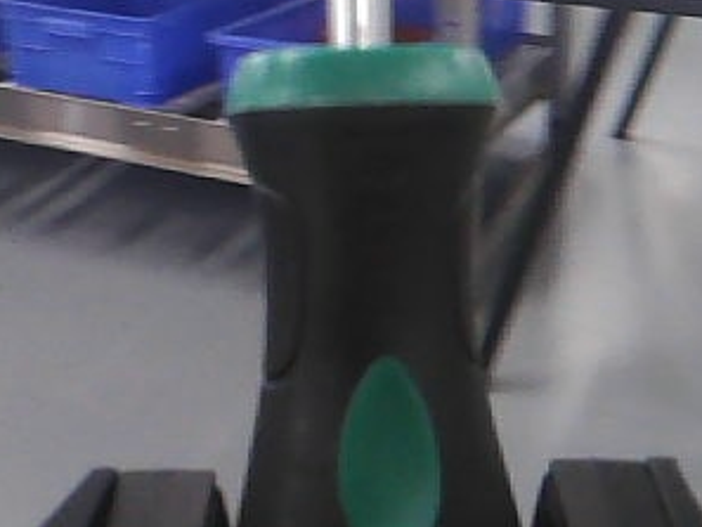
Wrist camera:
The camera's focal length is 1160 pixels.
The point at (67, 334) has a depth from the camera of two hundred five centimetres.
The distance from the camera to the point at (27, 176) is two hundred fifty-nine centimetres.
Relative to the camera, the point at (178, 436) sits at a depth of one hundred seventy-nine centimetres.
The distance of the point at (67, 334) from the point at (27, 176) is about sixty-six centimetres.
In the comparison between the point at (258, 3) and the point at (282, 426), the closer to the camera is the point at (282, 426).
Of the point at (117, 249) and the point at (237, 48), the more distant from the viewpoint is the point at (117, 249).
